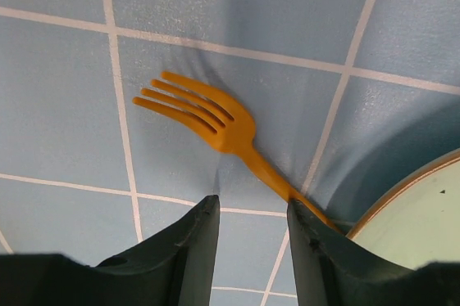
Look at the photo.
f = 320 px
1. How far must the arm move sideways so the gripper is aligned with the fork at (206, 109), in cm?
In the left-right direction, the fork at (206, 109) is displaced from the claw by 1.9 cm to the left.
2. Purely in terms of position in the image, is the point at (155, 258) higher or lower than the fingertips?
In the image, the point at (155, 258) appears lower than the fingertips.
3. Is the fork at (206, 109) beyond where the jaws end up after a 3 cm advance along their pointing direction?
No
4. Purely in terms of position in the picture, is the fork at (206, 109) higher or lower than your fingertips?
The fork at (206, 109) is higher in the picture.
